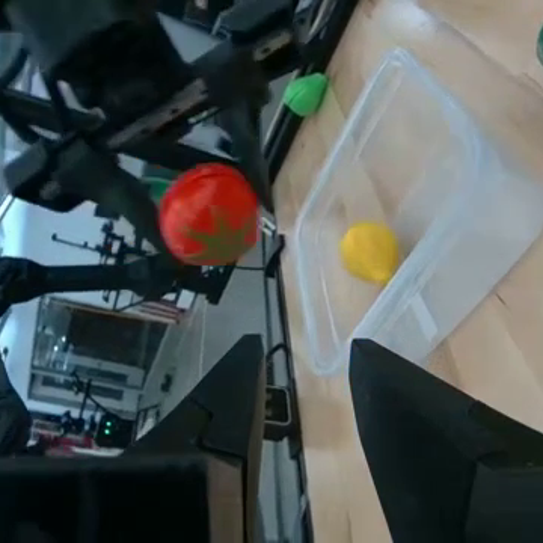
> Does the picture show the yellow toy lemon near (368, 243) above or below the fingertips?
above
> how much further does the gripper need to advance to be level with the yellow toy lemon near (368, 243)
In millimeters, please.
249 millimeters
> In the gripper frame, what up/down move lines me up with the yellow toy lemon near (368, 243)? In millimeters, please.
49 millimeters down
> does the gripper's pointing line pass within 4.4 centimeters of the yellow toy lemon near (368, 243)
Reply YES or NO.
NO
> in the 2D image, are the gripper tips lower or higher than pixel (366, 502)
higher
